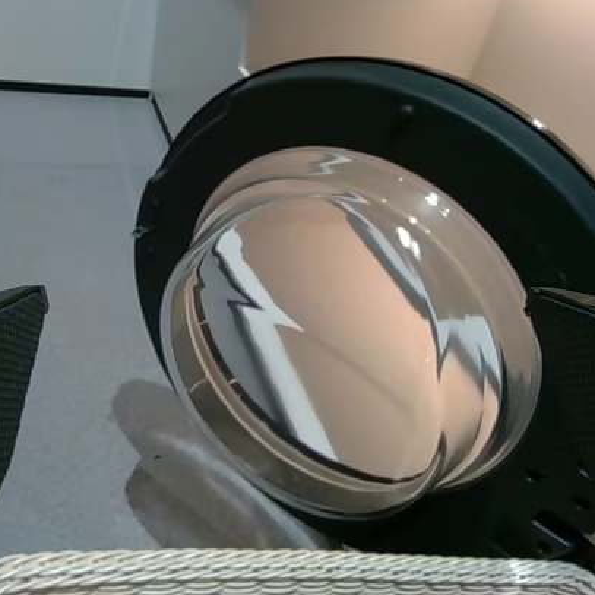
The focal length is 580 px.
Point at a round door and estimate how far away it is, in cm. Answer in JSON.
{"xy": [344, 347], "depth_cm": 39.8}
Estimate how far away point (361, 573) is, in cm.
34.6
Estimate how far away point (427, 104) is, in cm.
32.5
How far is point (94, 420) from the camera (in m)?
0.801
